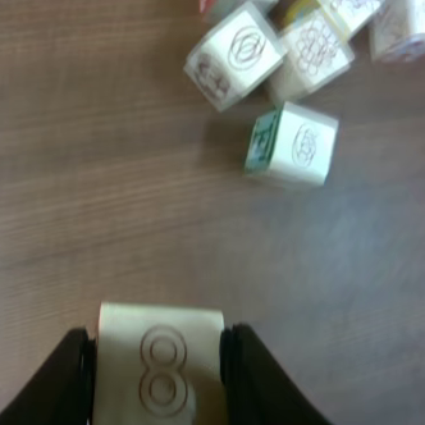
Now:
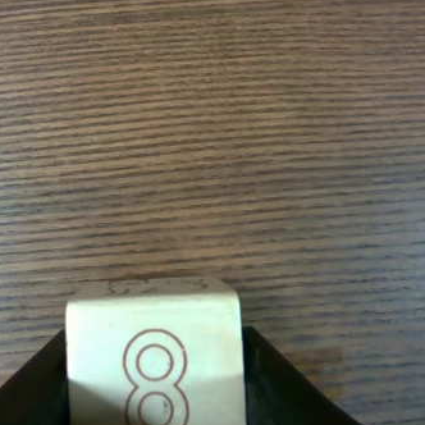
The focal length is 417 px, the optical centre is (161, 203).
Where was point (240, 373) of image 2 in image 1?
moved
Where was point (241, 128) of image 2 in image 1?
hidden
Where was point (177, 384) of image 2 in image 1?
moved
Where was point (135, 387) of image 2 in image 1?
moved
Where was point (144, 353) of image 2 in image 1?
moved
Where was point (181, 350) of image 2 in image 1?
moved
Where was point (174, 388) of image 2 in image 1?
moved
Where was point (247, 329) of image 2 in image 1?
on the gripper
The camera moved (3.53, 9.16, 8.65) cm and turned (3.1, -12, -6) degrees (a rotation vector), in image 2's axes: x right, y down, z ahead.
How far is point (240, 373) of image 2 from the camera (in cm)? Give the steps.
Same point in image 1: it moved, so can't triangulate
Depth by eye ~ 7.3 cm
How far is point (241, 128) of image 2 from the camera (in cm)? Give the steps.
Same point in image 1: hidden, so can't triangulate
Depth by eye ~ 10.9 cm
